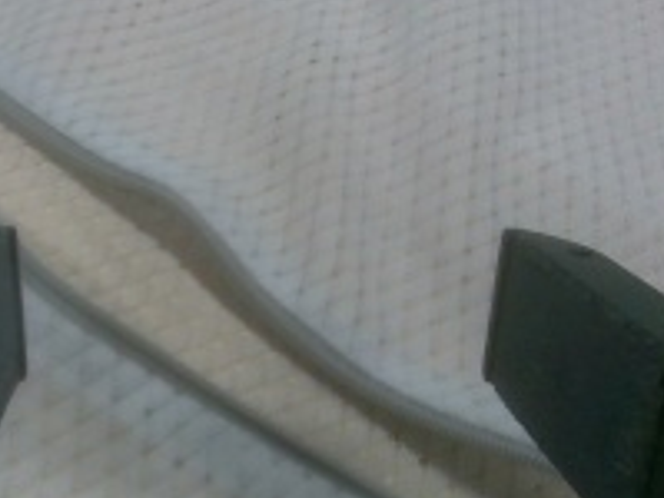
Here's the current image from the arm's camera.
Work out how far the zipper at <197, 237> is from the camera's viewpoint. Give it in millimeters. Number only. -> 157
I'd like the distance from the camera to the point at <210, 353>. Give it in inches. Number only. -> 5.7
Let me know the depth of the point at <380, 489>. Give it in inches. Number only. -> 5.5
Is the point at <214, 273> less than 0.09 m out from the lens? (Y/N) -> N
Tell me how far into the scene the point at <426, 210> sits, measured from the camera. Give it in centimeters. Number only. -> 17.4
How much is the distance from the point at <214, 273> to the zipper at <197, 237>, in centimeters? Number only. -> 0.9
